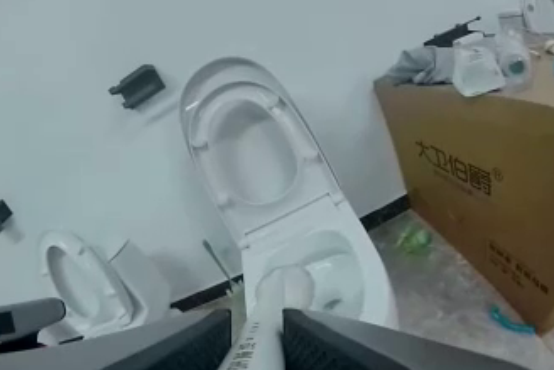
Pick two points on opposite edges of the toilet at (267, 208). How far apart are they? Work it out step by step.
Real size ≈ 37.4 cm
Edges: (226, 224), (336, 182)
Size in the image = sqrt((336 - 226)^2 + (224 - 182)^2) = 118 px
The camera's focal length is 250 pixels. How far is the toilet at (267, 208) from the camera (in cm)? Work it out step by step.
Depth = focal length * real size / size in the image = 250 * 37.4 / 118 = 79.2 cm
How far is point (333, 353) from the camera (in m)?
0.069
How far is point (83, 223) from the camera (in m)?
1.110
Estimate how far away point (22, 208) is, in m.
1.067
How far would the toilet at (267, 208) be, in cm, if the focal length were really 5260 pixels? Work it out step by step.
Depth = focal length * real size / size in the image = 5260 * 37.4 / 118 = 1667.2 cm
